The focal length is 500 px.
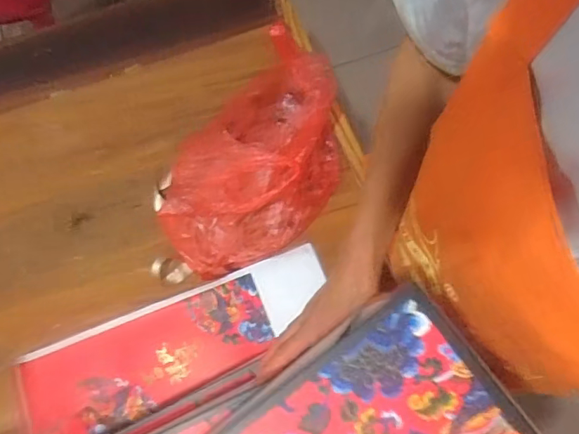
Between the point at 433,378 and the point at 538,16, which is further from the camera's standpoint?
the point at 433,378

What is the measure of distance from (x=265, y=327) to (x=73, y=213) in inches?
12.63

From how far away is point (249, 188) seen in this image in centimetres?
63.9

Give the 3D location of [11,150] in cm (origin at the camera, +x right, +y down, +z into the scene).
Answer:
(-41.4, -9.9, 74.1)

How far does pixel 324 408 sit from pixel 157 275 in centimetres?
49.1

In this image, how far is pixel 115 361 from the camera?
668mm

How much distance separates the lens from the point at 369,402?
242mm

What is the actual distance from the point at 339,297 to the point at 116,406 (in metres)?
0.38

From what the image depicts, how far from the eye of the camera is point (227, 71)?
30.65 inches

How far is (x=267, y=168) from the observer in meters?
0.64

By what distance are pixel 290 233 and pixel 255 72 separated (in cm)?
26.4

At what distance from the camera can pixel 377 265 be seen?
437 millimetres

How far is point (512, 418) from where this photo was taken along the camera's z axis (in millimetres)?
243

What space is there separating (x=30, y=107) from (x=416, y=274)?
636 mm

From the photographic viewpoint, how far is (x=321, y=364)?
0.25 m

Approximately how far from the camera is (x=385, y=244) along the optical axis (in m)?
0.44

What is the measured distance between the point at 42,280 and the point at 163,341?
193 millimetres

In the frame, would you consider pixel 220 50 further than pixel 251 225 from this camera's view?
Yes

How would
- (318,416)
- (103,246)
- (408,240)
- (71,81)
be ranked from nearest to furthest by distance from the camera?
1. (318,416)
2. (408,240)
3. (103,246)
4. (71,81)

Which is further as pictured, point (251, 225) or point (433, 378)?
point (251, 225)

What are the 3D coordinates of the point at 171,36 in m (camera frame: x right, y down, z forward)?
(-0.209, -0.320, 0.885)

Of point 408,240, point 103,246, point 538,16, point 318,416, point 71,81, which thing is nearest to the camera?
point 538,16

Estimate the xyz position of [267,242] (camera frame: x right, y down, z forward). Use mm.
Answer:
(-31, 36, 696)
